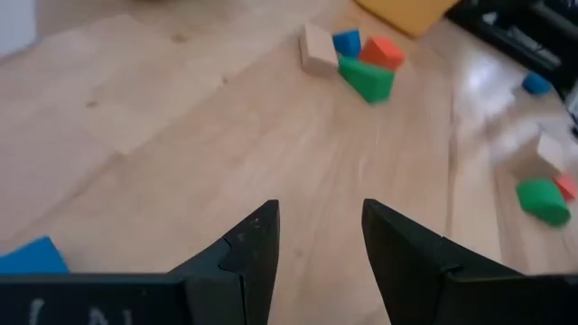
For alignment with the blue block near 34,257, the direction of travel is left.
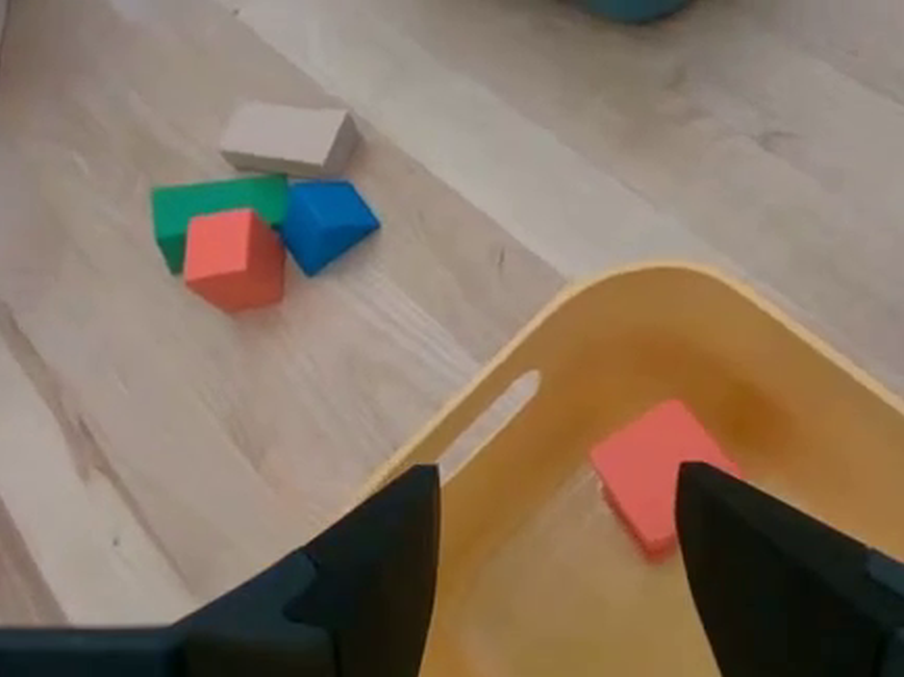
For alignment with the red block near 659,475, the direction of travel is right.
